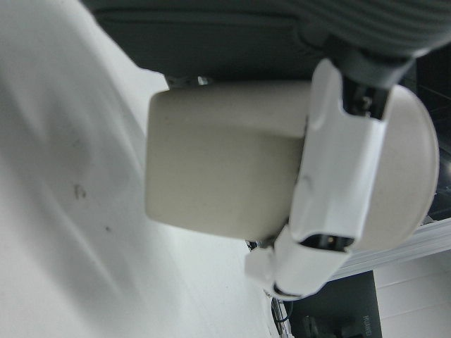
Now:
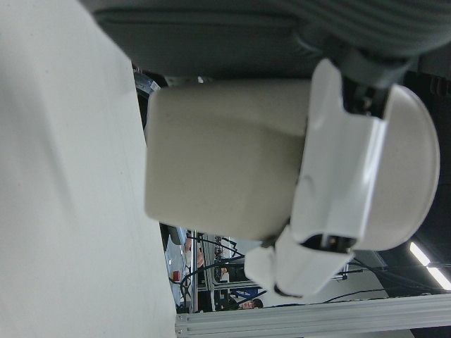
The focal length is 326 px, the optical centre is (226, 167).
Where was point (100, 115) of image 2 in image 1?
hidden
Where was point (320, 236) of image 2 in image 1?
on the gripper
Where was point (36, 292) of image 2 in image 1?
[187, 254]
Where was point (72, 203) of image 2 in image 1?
hidden
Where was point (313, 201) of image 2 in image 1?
moved
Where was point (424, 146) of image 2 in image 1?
moved
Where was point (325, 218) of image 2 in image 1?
moved
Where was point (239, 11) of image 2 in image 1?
on the gripper
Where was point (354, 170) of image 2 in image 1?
moved
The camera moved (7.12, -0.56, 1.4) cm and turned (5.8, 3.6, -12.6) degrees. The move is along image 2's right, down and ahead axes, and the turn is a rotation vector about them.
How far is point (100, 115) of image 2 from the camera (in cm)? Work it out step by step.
In image 1: hidden, so can't triangulate
Depth by eye ≈ 37.1 cm
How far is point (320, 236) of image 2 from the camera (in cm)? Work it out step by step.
In image 1: it moves with the camera, so can't triangulate
Depth by eye ≈ 8.1 cm
